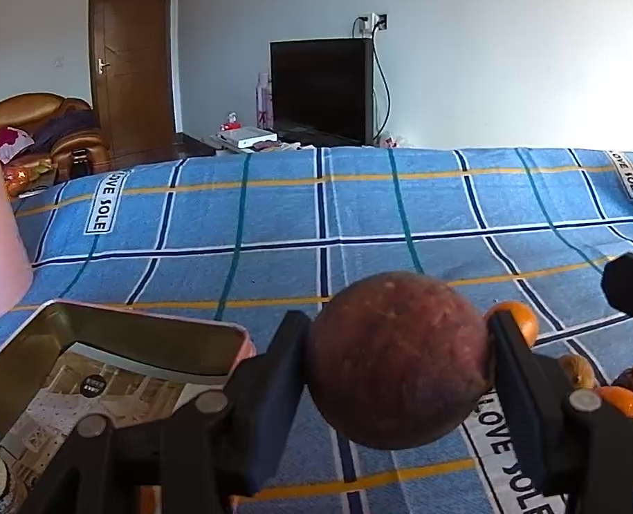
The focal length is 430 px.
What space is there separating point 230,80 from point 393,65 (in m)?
1.759

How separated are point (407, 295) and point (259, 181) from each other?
1.138 ft

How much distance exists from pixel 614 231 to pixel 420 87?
1332mm

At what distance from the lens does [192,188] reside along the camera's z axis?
42.2 cm

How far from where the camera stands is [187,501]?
0.200 feet

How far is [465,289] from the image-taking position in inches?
12.16

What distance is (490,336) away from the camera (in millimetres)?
102

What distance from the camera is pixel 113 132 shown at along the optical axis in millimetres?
3865

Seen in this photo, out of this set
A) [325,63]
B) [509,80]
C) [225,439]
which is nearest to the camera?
[225,439]

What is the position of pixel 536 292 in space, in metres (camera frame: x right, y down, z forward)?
(0.168, 0.031, 0.295)

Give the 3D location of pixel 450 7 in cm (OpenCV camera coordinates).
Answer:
(45.7, -90.5, 128.0)

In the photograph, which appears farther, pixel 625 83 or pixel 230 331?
pixel 625 83

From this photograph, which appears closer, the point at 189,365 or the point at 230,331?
the point at 230,331

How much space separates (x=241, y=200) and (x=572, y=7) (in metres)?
1.173

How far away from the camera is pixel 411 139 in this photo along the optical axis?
1.663m

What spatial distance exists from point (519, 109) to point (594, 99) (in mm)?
277

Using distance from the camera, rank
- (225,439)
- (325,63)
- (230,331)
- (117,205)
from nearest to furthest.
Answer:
(225,439) → (230,331) → (117,205) → (325,63)

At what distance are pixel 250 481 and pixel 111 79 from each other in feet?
14.765

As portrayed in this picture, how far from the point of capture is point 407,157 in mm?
441

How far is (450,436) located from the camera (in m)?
0.193

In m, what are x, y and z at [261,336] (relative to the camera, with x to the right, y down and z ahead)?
(-0.038, 0.053, 0.277)

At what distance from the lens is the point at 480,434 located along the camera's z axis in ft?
0.625

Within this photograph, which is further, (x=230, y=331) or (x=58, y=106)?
(x=58, y=106)
